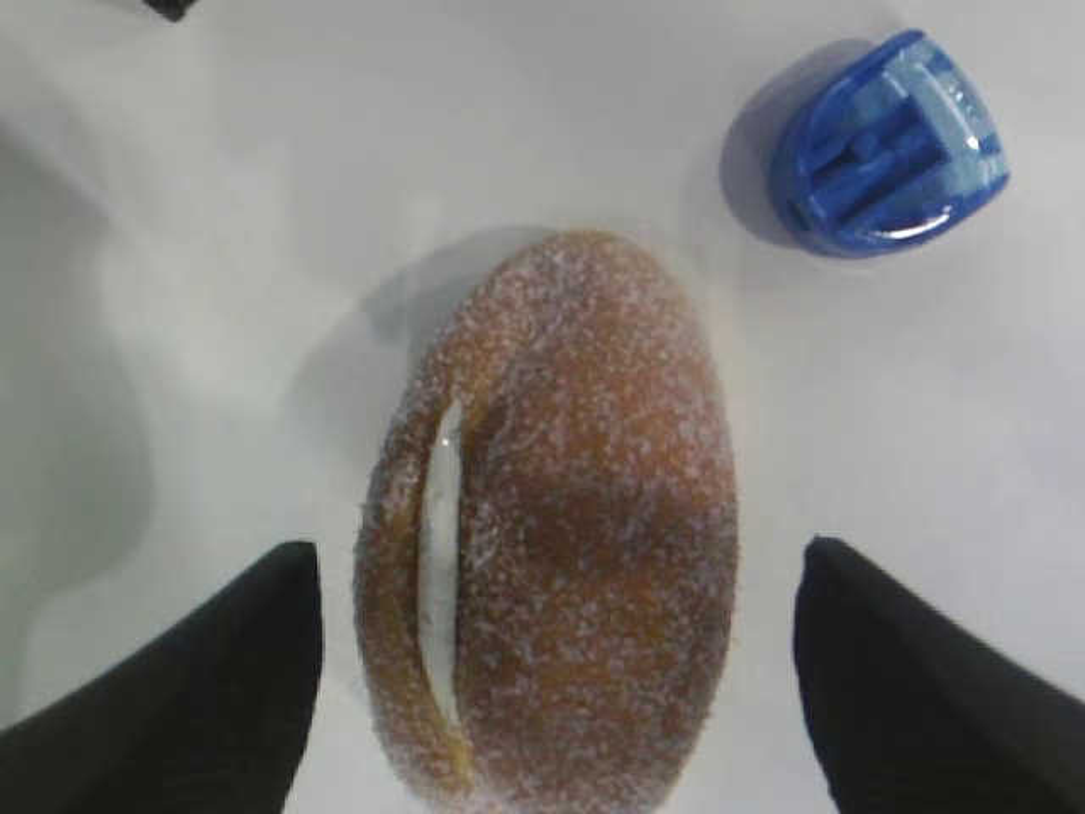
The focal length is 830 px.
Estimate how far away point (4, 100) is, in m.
0.173
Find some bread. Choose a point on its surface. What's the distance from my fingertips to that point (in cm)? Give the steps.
Where the fingertips would meet: at (559, 598), depth ~ 12.0 cm
Bread: at (567, 389), depth ~ 12.3 cm
Ahead = object depth - fingertip depth = 12.3 - 12.0 = 0.3 cm
Right of the fingertips ~ 0.1 cm
Down from the fingertips ~ -3.0 cm
Total distance = sqrt(ahead**2 + right**2 + down**2) = sqrt(0.3**2 + 0.1**2 + (-3.0)**2) = 3.0 cm
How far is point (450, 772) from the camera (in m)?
0.132
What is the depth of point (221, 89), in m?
0.173
